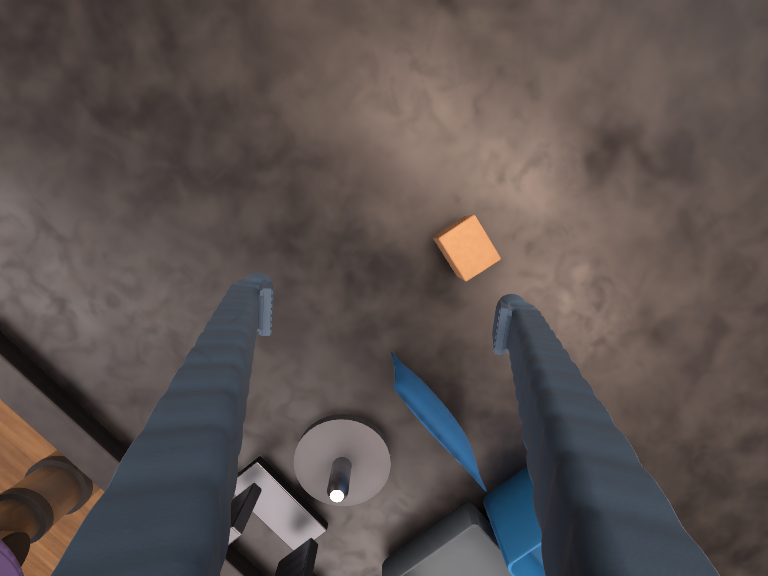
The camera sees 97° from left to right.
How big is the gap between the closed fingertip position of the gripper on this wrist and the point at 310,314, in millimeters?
103

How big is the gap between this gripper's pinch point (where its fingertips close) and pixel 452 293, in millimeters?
96

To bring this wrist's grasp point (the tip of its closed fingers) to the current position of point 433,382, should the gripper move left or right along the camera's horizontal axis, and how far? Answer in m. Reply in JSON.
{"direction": "right", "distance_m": 0.055}

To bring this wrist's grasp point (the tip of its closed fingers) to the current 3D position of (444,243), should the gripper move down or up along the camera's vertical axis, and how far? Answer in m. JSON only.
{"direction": "up", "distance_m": 0.060}

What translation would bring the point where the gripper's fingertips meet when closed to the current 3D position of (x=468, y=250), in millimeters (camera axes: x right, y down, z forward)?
(78, -54, 16)

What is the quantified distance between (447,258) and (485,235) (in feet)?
0.145

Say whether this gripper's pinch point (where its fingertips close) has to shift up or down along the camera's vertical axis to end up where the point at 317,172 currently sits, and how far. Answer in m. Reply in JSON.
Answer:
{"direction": "up", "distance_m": 0.135}

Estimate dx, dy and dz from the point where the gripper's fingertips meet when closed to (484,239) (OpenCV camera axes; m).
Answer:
(0.093, -0.064, 0.014)

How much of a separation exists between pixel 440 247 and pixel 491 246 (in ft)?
0.162

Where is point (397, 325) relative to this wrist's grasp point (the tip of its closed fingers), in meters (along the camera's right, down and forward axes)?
(0.014, 0.022, 0.067)

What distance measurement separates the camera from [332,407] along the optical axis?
38.6 cm

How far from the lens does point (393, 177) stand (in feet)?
1.125

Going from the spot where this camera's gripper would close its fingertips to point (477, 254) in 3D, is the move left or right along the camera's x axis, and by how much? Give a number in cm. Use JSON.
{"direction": "right", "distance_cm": 8.7}

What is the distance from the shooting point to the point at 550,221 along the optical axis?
351 millimetres

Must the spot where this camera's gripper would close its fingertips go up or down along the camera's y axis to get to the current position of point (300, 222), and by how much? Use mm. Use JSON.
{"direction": "up", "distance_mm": 86}

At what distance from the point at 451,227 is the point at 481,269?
49 millimetres

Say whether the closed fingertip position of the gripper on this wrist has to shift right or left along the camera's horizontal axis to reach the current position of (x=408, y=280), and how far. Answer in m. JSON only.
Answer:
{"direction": "right", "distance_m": 0.026}

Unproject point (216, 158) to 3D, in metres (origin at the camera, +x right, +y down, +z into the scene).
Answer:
(-0.167, -0.129, 0.339)

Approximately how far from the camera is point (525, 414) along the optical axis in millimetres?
145

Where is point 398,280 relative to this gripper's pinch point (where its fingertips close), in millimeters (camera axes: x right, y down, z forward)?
(15, -27, 59)
